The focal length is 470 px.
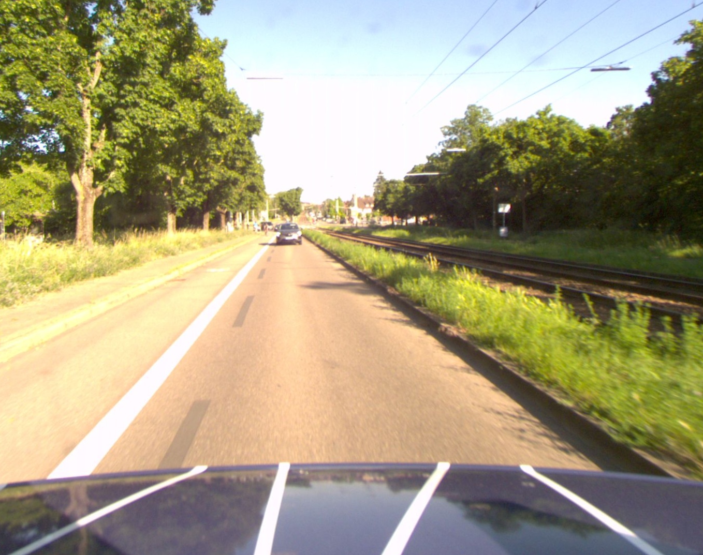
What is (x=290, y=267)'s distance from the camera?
1727 centimetres

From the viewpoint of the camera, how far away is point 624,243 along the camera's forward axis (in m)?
27.5

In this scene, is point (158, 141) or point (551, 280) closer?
point (551, 280)

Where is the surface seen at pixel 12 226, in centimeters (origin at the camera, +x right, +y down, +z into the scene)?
(-3349, -479, 4186)

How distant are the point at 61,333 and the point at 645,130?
2834 cm

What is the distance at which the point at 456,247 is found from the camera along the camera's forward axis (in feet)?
92.3

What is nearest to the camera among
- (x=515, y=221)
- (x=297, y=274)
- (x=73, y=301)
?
(x=73, y=301)

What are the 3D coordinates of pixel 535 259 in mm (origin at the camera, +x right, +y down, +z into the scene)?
(6917, -766, 19608)

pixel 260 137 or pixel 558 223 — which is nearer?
pixel 260 137

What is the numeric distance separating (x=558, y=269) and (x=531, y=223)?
123ft

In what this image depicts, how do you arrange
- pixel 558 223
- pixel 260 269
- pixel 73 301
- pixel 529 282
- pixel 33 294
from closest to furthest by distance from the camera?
pixel 33 294, pixel 73 301, pixel 529 282, pixel 260 269, pixel 558 223

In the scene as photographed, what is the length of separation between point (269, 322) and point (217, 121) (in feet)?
36.4

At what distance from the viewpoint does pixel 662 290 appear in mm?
12356

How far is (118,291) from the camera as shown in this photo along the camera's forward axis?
10810 mm

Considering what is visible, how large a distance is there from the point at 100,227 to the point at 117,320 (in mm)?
32500

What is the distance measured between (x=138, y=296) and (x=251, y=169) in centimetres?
3224

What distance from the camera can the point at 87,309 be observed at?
28.1 ft

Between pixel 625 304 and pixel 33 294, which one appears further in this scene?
pixel 625 304

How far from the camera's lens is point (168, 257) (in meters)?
20.2

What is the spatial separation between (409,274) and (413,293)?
2385 mm

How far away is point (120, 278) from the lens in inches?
525

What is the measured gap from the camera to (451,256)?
22.1 meters

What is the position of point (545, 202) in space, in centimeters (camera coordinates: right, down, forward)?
(1732, -705, 4569)
